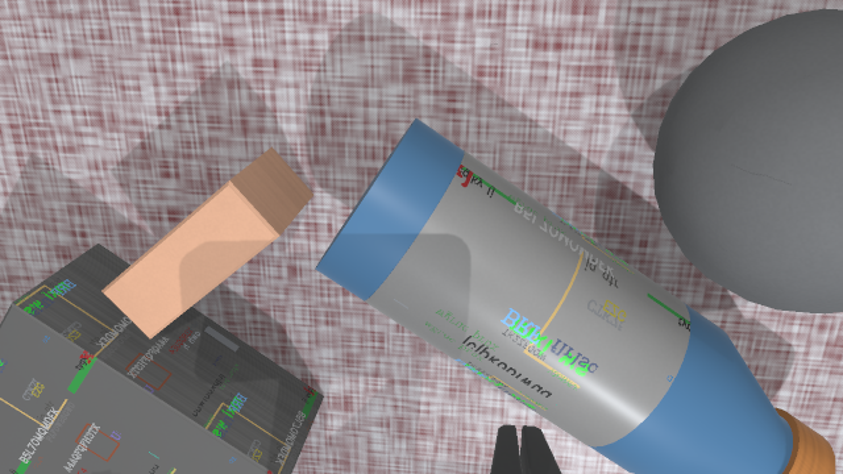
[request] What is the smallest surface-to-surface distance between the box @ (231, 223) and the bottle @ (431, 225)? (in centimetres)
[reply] 1.2 centimeters
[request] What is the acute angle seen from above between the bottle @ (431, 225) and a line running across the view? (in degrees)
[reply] 34°
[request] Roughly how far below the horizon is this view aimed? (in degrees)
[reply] 67°
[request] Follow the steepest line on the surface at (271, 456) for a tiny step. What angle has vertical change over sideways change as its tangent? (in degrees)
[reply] 90°
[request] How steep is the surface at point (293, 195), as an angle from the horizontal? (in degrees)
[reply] 90°
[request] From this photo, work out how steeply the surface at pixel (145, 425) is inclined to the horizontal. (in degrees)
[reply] 0°
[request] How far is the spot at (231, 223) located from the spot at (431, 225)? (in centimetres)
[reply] 5.3 centimeters
